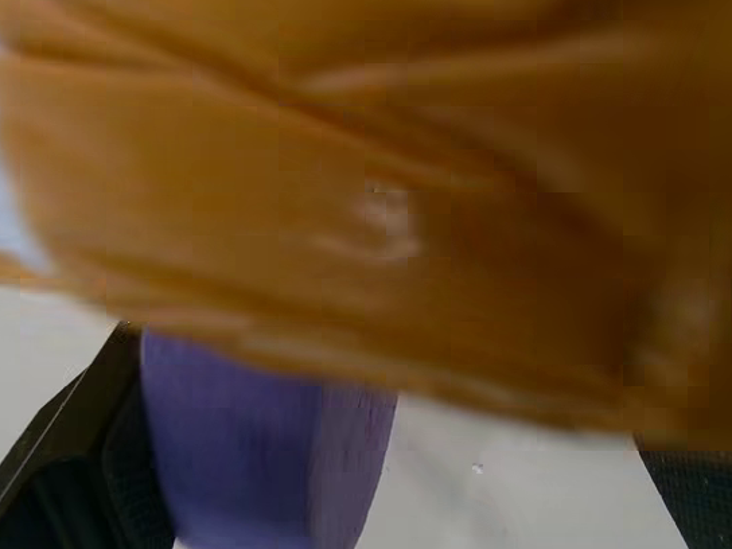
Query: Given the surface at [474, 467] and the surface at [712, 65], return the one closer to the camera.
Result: the surface at [712, 65]
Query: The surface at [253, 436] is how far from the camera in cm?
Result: 6.1 centimetres
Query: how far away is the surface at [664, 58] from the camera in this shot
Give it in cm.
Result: 5.1 centimetres
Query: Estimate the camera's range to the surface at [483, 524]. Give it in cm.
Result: 18.1 centimetres
